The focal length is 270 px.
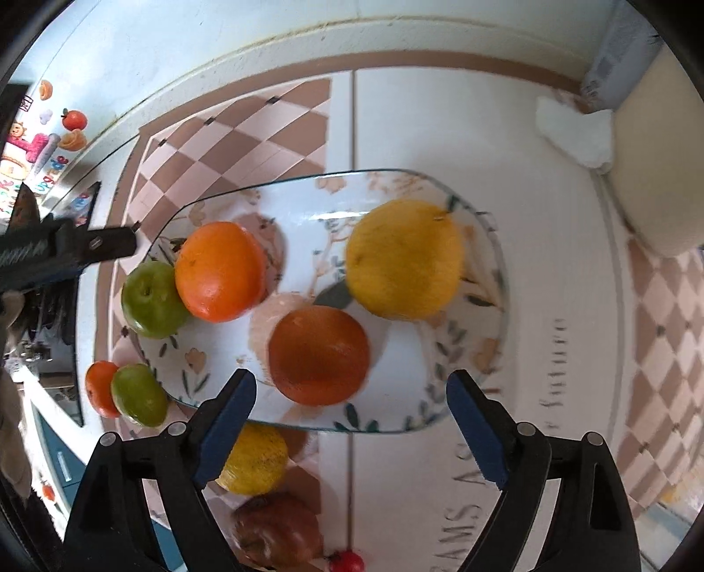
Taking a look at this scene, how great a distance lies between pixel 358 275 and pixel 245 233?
8.1cm

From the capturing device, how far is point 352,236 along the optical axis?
127 millimetres

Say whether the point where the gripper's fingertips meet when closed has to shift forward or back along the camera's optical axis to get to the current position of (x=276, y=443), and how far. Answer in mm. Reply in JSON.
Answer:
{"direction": "forward", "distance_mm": 21}

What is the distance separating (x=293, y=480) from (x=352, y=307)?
143mm

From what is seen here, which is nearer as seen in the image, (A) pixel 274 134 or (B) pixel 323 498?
(B) pixel 323 498

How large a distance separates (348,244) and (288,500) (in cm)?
17.7

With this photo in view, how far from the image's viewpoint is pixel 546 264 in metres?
0.16

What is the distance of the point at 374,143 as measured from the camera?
0.19 metres

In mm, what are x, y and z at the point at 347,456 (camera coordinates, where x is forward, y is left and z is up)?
(169, 2, -111)

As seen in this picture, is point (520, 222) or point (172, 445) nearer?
point (172, 445)

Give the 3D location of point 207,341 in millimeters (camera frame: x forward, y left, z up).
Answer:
(189, 111, -33)

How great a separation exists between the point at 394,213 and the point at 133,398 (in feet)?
0.78

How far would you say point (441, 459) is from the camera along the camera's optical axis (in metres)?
0.16

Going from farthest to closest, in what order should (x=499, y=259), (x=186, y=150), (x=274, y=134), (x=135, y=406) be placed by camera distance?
(x=186, y=150) > (x=274, y=134) > (x=135, y=406) > (x=499, y=259)

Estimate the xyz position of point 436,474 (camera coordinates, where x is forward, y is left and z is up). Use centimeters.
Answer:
(15.7, -6.1, -12.5)

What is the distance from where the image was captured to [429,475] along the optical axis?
15.8 centimetres

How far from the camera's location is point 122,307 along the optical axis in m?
0.14

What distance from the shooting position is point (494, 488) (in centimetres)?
14.6

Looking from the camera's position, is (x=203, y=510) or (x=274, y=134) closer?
(x=203, y=510)

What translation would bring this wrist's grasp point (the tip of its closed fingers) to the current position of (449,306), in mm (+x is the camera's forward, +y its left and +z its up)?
(31, -60, 32)

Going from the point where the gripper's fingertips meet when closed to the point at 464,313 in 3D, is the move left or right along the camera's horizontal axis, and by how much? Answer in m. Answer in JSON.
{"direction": "right", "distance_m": 0.067}

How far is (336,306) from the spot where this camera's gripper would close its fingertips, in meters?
0.06

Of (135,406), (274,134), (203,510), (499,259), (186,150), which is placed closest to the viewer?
(203,510)

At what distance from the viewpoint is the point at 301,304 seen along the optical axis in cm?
17.9

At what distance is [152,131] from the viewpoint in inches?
10.13

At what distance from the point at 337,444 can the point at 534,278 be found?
0.18m

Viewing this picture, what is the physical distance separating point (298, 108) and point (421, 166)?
0.439 ft
